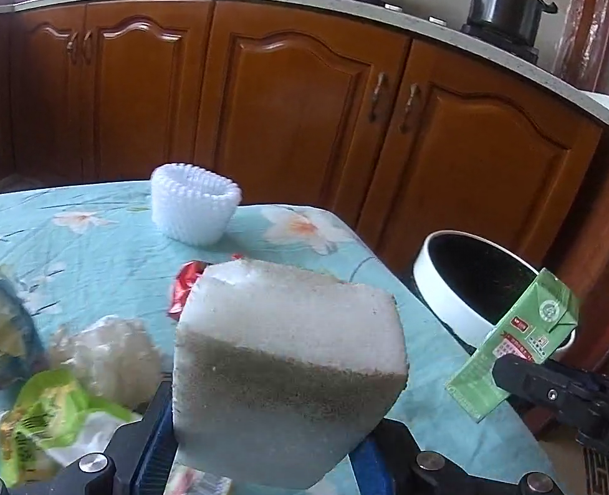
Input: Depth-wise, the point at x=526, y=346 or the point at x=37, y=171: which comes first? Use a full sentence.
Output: In this photo, of the point at x=526, y=346 and the point at x=37, y=171, the one closer to the camera is the point at x=526, y=346.
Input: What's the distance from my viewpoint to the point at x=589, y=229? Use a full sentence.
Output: The picture puts the point at x=589, y=229 at a depth of 703 millimetres.
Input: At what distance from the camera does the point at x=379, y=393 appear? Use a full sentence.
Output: The picture puts the point at x=379, y=393 at a depth of 73 millimetres.
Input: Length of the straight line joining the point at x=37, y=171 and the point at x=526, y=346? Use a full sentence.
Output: The straight-line distance between the point at x=37, y=171 and the point at x=526, y=346 is 1572 millimetres.
